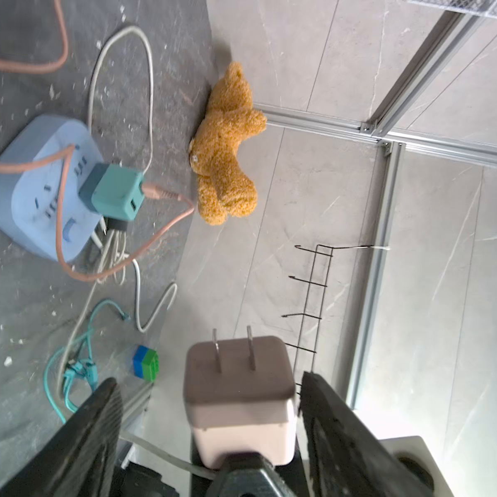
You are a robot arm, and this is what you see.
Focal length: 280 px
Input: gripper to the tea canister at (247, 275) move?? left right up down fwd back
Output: not in the image
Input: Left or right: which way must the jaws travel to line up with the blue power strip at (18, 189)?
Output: left
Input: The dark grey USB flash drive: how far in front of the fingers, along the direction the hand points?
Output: no dark grey USB flash drive visible
